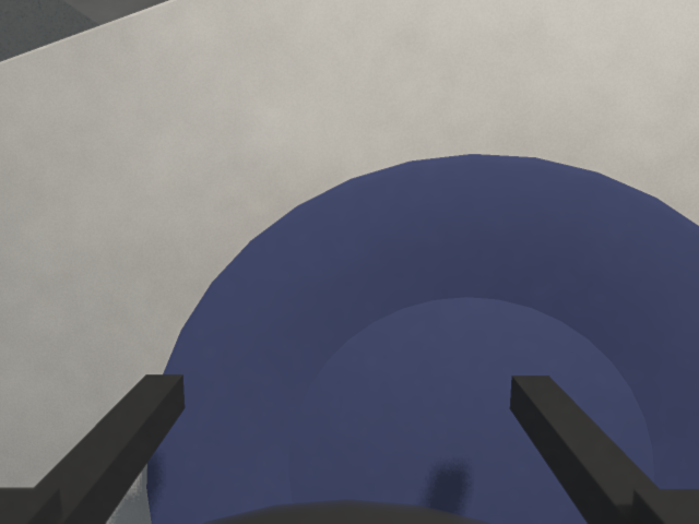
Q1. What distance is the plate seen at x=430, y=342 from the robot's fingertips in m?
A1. That's about 0.051 meters.

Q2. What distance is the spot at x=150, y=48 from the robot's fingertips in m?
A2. That's about 0.150 meters.

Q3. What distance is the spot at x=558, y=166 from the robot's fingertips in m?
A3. That's about 0.102 meters.

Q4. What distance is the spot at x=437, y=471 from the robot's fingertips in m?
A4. That's about 0.070 meters.

